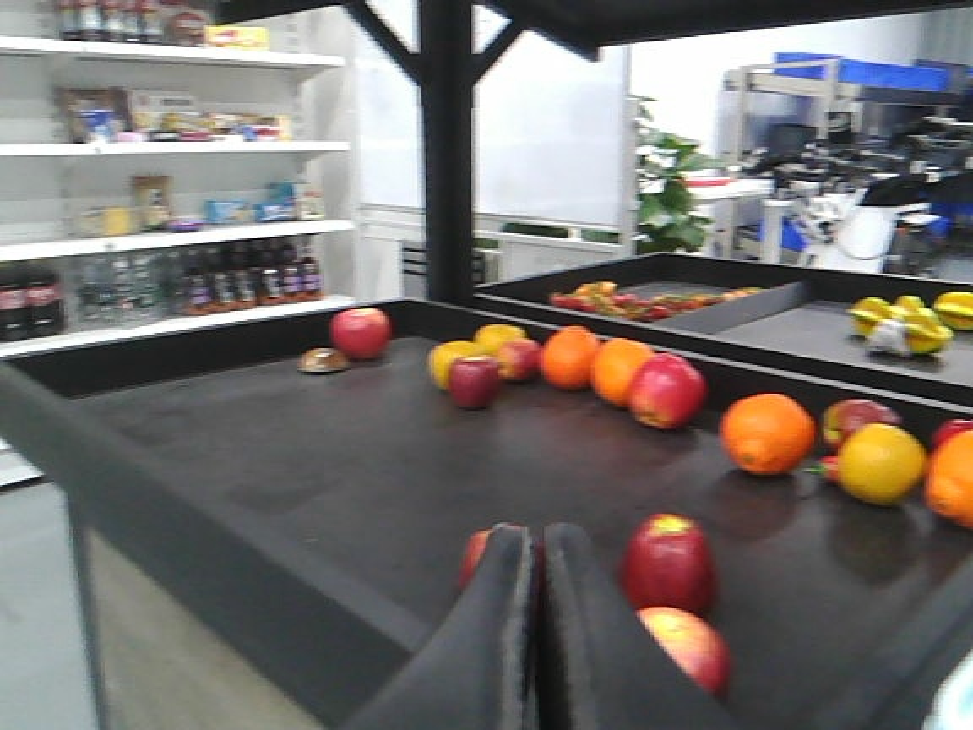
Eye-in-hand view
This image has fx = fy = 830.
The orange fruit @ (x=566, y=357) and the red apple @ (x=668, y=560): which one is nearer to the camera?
The red apple.

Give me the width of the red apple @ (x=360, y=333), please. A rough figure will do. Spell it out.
Four inches.

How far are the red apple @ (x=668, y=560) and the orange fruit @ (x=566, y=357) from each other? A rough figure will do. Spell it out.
Twenty-five inches.

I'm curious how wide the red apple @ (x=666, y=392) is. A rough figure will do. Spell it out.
Four inches.

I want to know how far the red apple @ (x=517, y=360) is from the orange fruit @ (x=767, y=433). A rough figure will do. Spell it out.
Eighteen inches.

